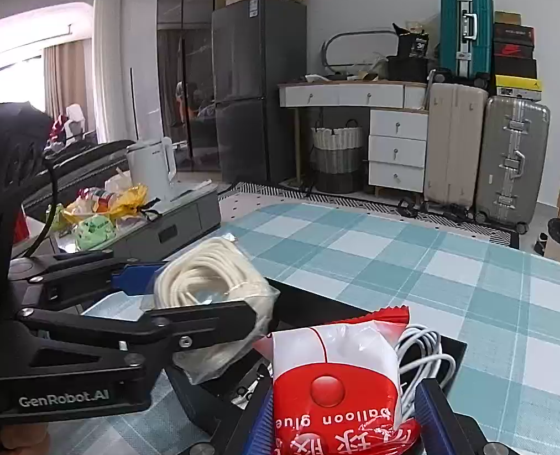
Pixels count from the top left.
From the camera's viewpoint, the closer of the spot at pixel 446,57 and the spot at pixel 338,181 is the spot at pixel 446,57.
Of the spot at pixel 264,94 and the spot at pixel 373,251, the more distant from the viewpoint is the spot at pixel 264,94.
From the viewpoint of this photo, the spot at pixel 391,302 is 36.1 cm away.
